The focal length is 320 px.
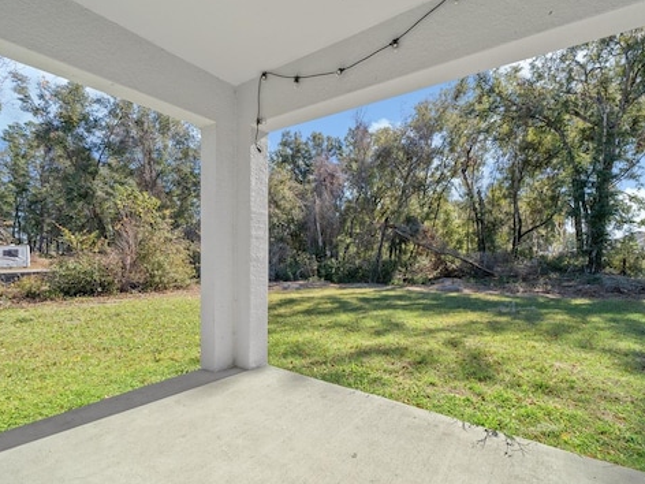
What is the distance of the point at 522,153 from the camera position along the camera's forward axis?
25.2 ft

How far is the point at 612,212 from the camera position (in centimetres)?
624

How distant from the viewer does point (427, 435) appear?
1.59 metres

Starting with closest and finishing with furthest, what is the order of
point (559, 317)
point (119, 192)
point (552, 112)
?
point (559, 317) → point (552, 112) → point (119, 192)

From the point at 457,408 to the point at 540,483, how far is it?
699 mm

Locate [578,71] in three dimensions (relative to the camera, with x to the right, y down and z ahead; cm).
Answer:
(586, -386, 675)

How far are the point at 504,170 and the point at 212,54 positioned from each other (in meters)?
8.14

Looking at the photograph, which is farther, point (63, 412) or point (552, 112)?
point (552, 112)

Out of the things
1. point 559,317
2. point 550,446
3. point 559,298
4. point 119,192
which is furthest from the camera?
point 119,192

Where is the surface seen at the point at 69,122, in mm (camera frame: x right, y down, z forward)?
(-7495, -3575, 10168)

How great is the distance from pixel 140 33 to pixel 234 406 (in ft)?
7.45

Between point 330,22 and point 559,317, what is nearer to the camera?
point 330,22

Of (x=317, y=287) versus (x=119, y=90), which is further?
(x=317, y=287)

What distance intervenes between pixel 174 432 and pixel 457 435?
4.73 feet

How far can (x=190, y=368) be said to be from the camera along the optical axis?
2.68 m

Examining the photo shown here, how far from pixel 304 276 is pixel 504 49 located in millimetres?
7920

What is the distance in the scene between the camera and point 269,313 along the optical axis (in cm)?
473

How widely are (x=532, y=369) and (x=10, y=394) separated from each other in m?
3.82

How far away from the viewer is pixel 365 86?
1.81 m

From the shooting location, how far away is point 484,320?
397 centimetres

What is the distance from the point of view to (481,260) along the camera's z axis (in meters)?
7.47

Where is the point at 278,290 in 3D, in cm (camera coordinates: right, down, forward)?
(-94, 108, 719)

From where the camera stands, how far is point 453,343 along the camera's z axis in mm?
3191
